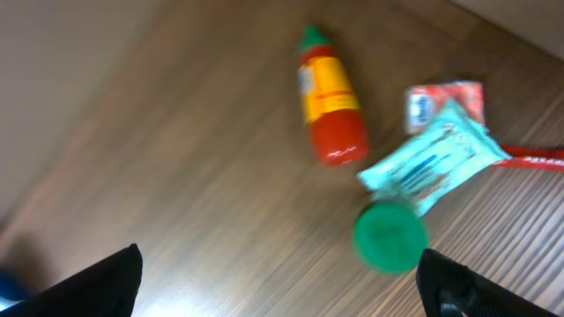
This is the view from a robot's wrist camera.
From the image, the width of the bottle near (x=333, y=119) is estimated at 0.060 m.
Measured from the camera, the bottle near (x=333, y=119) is 0.332 m away.
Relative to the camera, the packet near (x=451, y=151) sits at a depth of 0.319 m.
